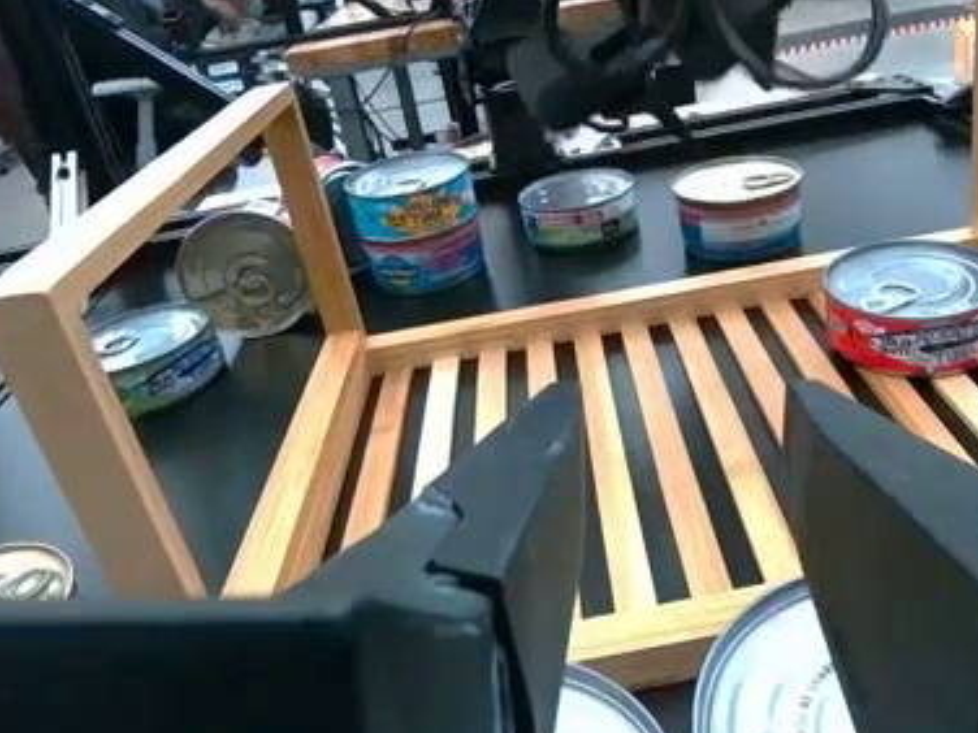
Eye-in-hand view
### The silver lid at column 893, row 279 would vanish from the frame earliest under a pan in which direction, right or left?
Left

### Starting from the centre of the picture, which direction leads toward the silver lid, right or left?
Right

